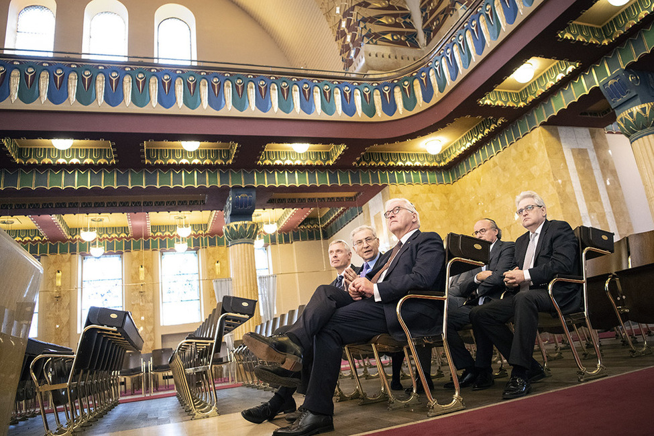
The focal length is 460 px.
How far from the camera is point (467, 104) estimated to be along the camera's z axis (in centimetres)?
839

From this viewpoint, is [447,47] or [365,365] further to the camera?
[447,47]

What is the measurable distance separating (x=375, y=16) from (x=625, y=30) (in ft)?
18.2

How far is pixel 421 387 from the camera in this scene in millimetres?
3553

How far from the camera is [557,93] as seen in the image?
849cm

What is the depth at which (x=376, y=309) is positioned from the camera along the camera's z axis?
8.63 feet

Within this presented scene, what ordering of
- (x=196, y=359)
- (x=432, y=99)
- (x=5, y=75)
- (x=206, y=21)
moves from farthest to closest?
(x=206, y=21), (x=432, y=99), (x=5, y=75), (x=196, y=359)

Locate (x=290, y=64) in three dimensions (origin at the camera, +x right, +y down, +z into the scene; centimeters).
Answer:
(-116, -484, 1453)

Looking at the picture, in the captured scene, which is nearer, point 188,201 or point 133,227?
point 188,201

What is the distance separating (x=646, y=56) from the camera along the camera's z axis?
23.1 ft

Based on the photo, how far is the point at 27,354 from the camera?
4.05 m

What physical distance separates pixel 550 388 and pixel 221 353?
11.2 metres

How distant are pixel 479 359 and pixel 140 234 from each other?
1365cm

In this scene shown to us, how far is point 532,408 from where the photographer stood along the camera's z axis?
2094 millimetres

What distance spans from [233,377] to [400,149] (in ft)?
22.0

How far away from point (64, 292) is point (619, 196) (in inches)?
585

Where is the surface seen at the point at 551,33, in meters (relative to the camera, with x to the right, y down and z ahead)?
(3.19, -2.62, 6.57)

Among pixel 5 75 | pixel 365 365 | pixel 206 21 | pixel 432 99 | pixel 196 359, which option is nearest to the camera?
pixel 196 359

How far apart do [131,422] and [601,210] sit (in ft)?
27.8

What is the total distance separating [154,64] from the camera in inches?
331

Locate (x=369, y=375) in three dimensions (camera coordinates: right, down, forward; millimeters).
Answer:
(524, 1952, 5734)

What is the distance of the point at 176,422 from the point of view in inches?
145

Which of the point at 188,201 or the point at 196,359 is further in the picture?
the point at 188,201
